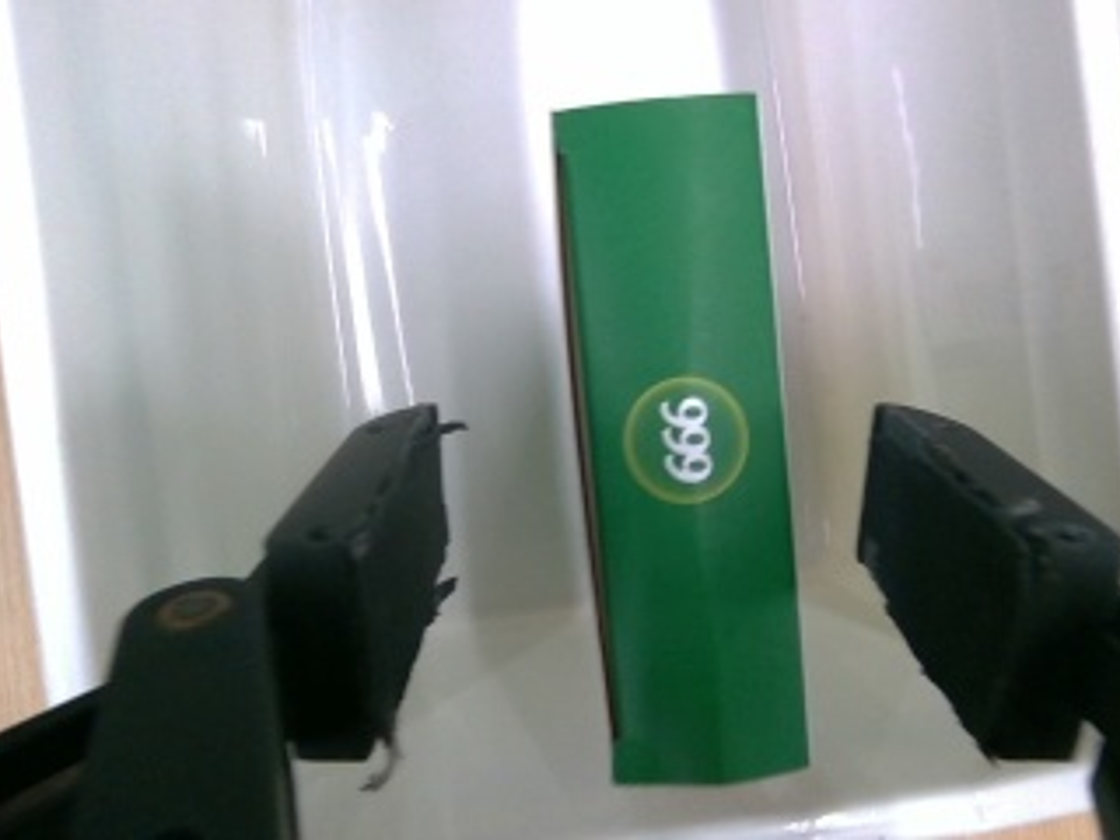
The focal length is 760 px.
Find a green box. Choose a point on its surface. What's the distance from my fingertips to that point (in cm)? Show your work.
Where the fingertips would meet: pixel (653, 463), depth ≈ 11.2 cm
Green box: pixel (670, 295), depth ≈ 9.9 cm
Ahead = object depth - fingertip depth = 9.9 - 11.2 = -1.3 cm
Right of the fingertips ≈ 0.1 cm
Down from the fingertips ≈ -2.3 cm
Straight-line distance = √(ahead² + right² + down²) = √((-1.3)² + 0.1² + (-2.3)²) = 2.6 cm
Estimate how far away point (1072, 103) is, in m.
0.237
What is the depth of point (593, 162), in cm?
9.8
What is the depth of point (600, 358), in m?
0.101
